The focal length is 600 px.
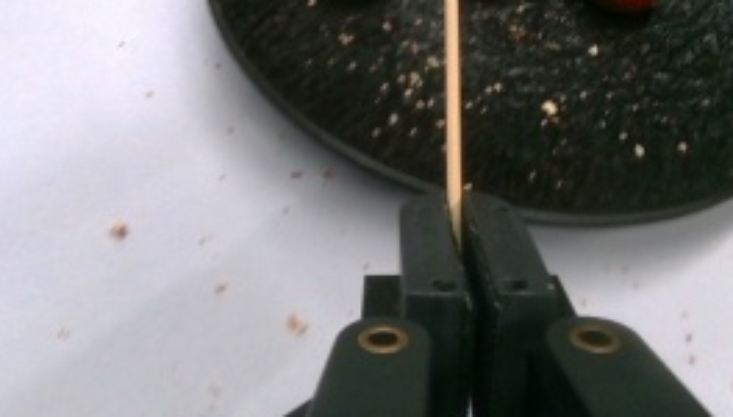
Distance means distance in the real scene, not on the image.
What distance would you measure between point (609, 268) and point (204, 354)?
0.112m

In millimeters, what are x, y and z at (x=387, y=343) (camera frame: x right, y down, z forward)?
(3, 17, 74)

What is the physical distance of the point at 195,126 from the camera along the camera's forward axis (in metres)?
0.183

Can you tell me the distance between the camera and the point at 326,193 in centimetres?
17.4

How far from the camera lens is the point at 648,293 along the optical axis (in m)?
0.166

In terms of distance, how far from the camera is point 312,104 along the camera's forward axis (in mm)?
163

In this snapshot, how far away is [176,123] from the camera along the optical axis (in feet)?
0.600

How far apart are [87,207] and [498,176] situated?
0.112 metres

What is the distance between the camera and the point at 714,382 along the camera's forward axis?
6.06 inches

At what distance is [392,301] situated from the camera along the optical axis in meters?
0.089

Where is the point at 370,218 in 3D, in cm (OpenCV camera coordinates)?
(0.1, 0.3, 17.1)

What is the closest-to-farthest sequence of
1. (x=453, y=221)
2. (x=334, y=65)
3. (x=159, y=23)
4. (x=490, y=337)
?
(x=490, y=337) < (x=453, y=221) < (x=334, y=65) < (x=159, y=23)

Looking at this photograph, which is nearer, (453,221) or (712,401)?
(453,221)

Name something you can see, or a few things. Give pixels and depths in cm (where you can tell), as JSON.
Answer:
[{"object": "plate", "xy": [692, 112], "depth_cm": 18.4}, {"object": "skewer", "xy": [448, 43]}]

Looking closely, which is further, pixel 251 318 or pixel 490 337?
pixel 251 318

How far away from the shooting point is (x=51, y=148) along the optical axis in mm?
175

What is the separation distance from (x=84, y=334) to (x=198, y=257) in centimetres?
3.3

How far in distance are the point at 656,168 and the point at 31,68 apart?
189mm
